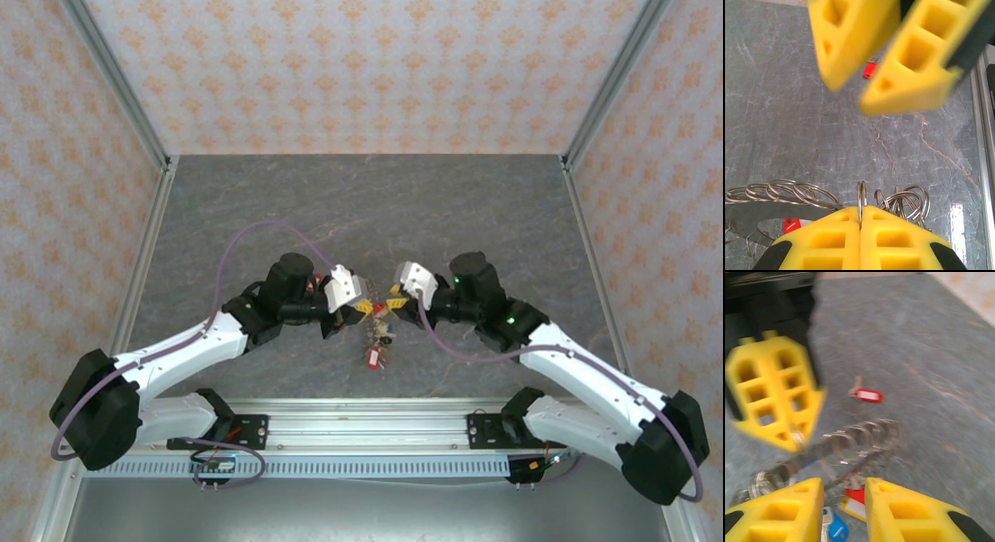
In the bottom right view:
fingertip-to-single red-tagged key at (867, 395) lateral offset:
Right 3.8 cm.
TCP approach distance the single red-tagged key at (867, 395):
27.2 cm.
